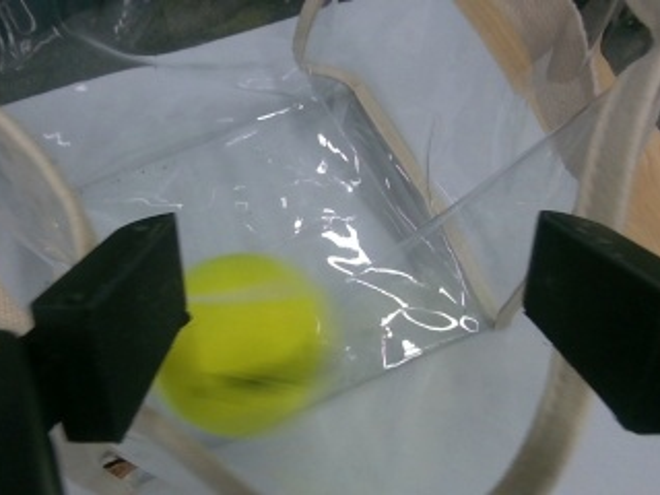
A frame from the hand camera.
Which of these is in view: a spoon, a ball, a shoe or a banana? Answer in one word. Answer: Ball
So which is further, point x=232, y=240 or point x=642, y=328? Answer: Point x=232, y=240
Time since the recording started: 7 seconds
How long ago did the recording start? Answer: The recording started 7 seconds ago.
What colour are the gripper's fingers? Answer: Black
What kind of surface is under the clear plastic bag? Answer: A plain white surface
